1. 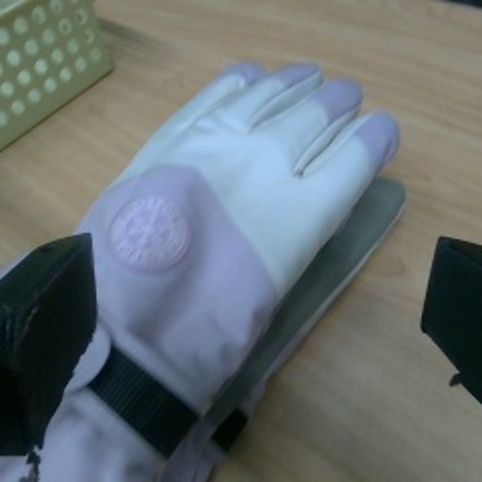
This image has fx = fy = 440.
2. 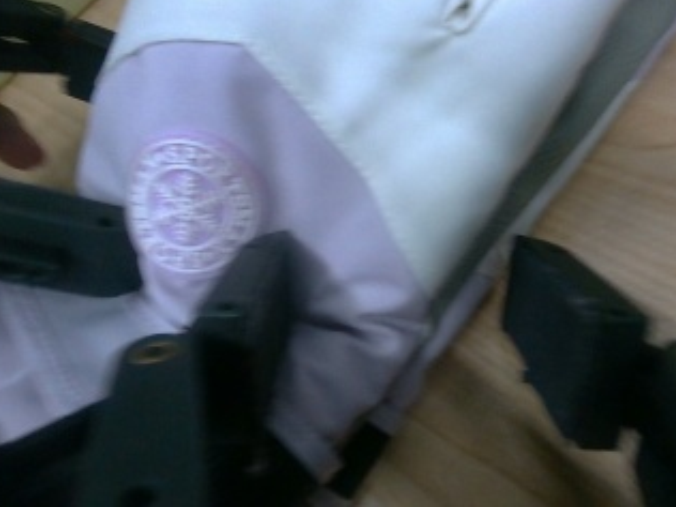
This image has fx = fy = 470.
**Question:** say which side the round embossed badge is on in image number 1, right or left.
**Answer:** left

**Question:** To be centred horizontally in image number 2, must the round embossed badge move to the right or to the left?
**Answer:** right

